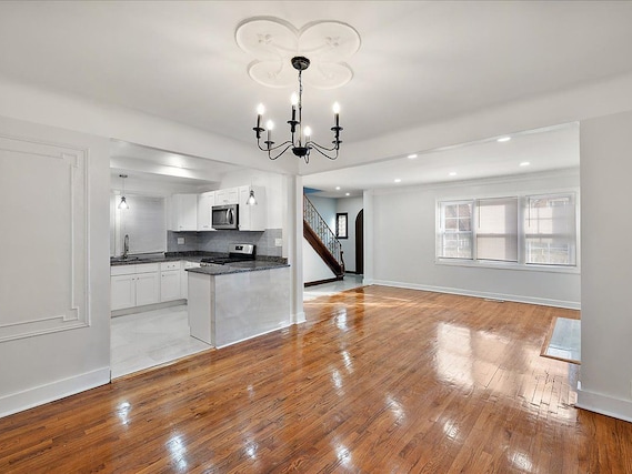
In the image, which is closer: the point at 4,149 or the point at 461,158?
the point at 4,149

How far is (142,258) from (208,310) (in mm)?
2994

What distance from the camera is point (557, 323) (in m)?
4.87

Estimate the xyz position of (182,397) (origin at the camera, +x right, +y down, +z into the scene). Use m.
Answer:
(-1.18, 1.43, 2.77)

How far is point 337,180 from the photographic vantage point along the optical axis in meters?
7.04

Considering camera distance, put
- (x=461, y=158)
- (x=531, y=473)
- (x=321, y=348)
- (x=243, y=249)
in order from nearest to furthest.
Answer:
(x=531, y=473)
(x=321, y=348)
(x=461, y=158)
(x=243, y=249)

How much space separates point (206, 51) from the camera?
82.9 inches

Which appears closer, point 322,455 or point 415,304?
point 322,455

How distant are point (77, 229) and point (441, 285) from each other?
710 cm

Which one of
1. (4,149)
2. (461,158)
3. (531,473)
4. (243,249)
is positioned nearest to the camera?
(531,473)

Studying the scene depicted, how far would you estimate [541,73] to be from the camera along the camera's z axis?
93.1 inches

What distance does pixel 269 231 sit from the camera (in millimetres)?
5350

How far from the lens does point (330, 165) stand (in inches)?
180

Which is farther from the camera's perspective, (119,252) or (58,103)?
(119,252)

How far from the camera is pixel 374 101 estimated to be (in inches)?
114

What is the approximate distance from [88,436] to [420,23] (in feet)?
11.6

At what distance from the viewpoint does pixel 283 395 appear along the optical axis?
280cm

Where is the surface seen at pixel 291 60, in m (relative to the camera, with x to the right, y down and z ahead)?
(-0.16, -1.19, 2.09)

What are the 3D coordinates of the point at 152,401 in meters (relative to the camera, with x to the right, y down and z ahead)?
(-1.42, 1.43, 2.72)

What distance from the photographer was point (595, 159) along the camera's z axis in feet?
8.29

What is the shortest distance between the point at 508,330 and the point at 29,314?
5713 mm

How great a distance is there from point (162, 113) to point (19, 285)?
1988mm

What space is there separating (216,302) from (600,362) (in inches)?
154
